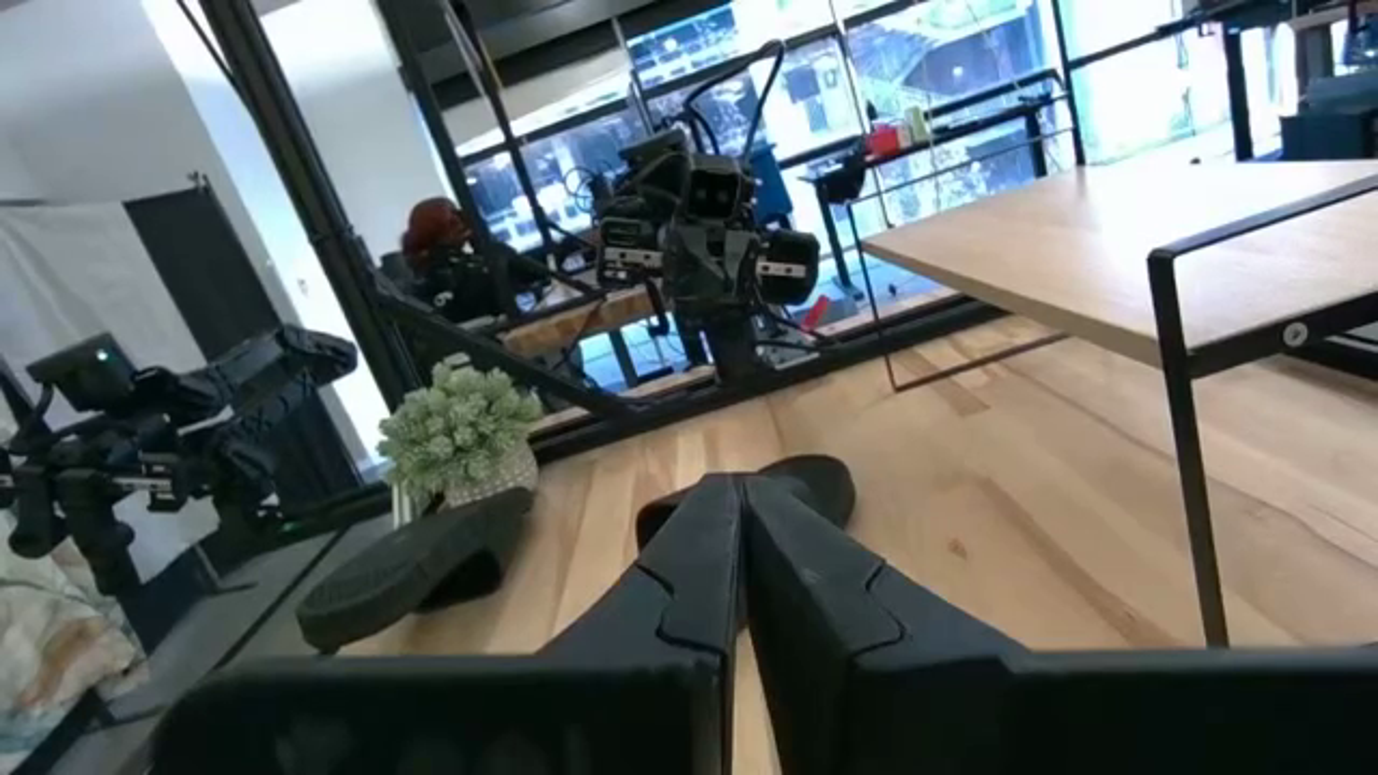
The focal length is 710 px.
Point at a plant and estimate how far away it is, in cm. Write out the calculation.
Location: (457, 429)
Opposite edges: (403, 487), (505, 376)
Size in the image = sqrt((505 - 403)^2 + (487 - 376)^2) = 151 px
Physical size ≈ 13.7 cm
Distance from the camera = focal length * physical size / size in the image = 710 * 13.7 / 151 = 64.4 cm
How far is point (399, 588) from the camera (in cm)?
42.4
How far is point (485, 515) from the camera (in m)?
0.54
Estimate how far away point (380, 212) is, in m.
3.54
